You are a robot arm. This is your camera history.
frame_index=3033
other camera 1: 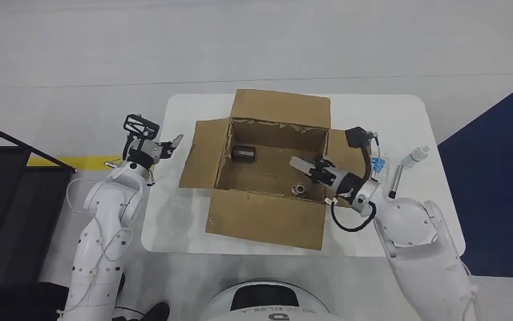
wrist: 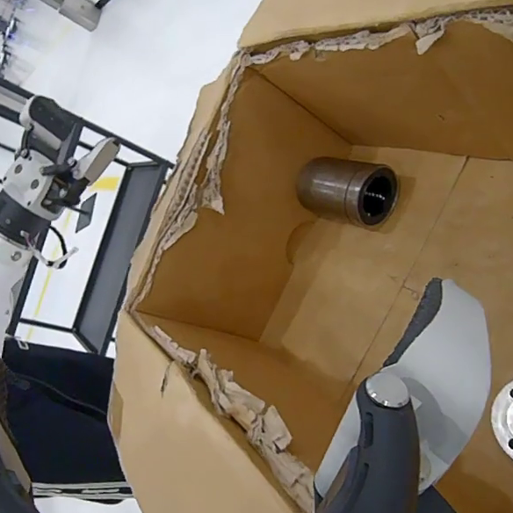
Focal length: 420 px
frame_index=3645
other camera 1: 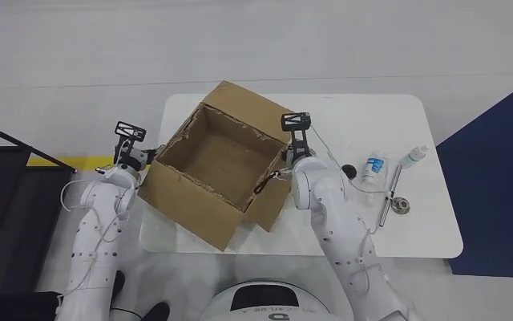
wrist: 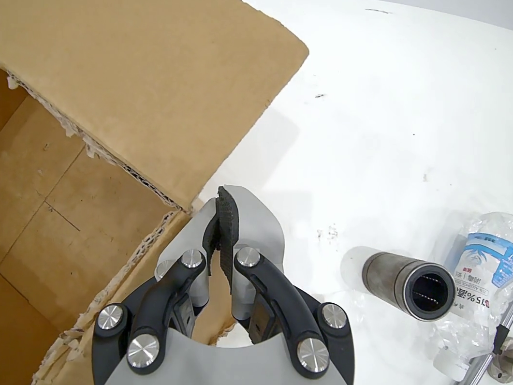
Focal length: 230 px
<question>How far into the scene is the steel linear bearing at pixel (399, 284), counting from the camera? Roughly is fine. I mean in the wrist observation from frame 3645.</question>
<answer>~0.20 m</answer>
